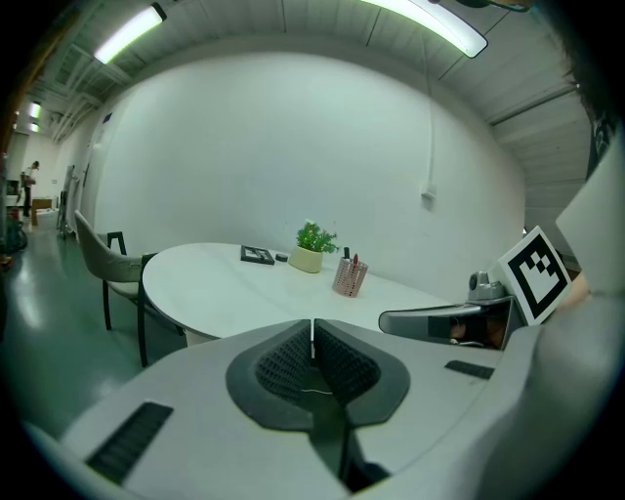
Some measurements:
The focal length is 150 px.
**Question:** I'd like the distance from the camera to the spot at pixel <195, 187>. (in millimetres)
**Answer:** Approx. 755 millimetres.

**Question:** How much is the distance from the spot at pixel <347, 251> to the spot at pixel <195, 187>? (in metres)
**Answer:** Approx. 0.971 metres.

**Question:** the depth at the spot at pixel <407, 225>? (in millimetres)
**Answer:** Approx. 801 millimetres.

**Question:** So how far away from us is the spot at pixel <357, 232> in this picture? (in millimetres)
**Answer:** Approx. 803 millimetres.

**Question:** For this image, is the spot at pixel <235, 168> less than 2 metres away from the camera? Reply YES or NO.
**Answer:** YES.

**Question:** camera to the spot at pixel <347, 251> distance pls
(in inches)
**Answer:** Approx. 18.9 inches.

